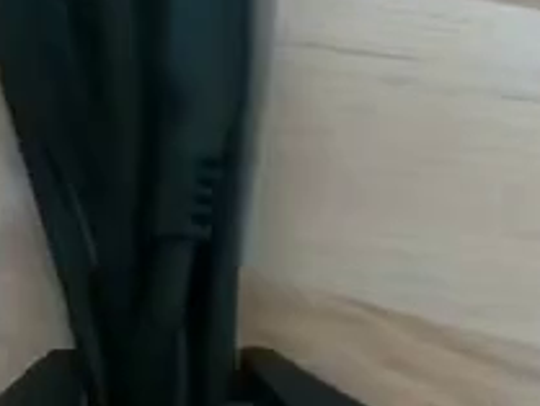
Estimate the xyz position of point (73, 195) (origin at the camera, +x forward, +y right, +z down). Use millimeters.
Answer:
(94, -22, -1)

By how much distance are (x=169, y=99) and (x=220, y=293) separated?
2.2 centimetres

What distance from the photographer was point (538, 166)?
11.4cm

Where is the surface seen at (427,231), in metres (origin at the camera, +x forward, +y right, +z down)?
(0.111, 0.019, 0.004)

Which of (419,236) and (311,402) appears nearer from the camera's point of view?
(311,402)

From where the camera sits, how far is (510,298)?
11.1cm

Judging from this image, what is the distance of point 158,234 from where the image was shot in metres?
0.090

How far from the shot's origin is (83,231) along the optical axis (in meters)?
0.093

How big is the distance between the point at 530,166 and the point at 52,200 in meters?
0.060

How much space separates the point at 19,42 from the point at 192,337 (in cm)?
4.0

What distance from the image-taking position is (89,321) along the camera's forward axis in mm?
91

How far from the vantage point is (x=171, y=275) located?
0.294ft

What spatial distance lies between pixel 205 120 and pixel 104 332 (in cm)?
2.6

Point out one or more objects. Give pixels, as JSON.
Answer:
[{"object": "coiled black cable", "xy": [140, 81]}]

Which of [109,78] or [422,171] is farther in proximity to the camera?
[422,171]

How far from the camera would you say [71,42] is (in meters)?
0.095

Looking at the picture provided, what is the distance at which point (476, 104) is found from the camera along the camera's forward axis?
11.4 cm
